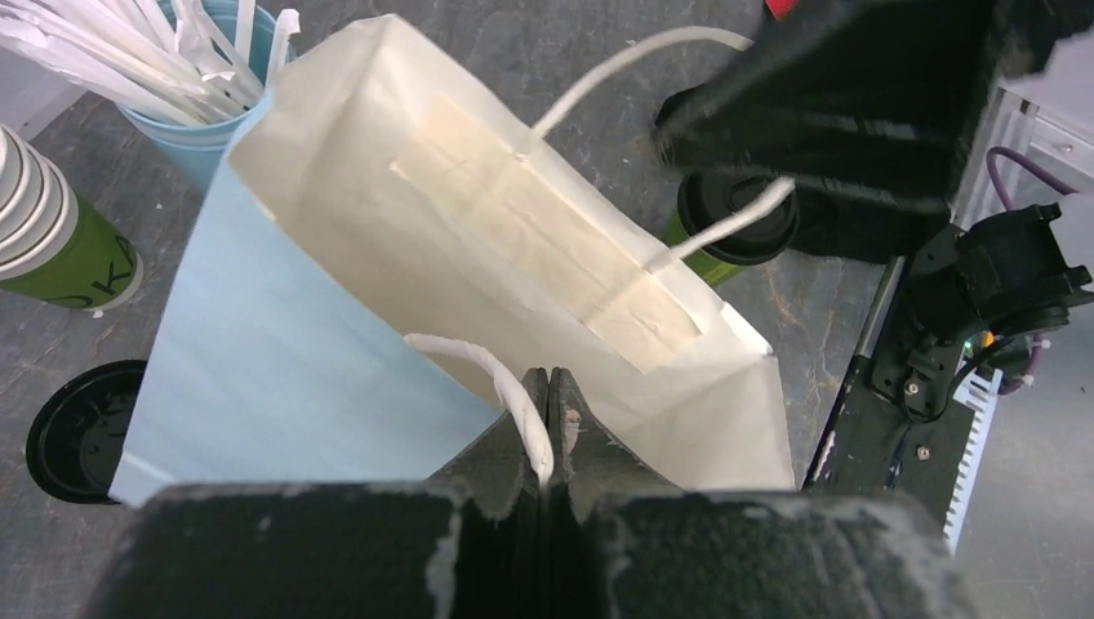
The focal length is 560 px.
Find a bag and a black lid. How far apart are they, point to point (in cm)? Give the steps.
Bag: at (419, 192), depth ≈ 24.3 cm
Black lid: at (81, 422), depth ≈ 35.4 cm
Gap in the image plane ≈ 27.4 cm
Depth gap = 35.4 − 24.3 = 11.1 cm
Total distance = √(gap in the image plane² + depth gap²) = √(27.4² + 11.1²) = 29.6 cm
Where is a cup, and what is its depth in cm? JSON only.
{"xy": [78, 271], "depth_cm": 37.1}
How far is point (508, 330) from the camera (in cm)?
27.8
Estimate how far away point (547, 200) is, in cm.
23.6
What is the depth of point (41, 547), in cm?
37.8
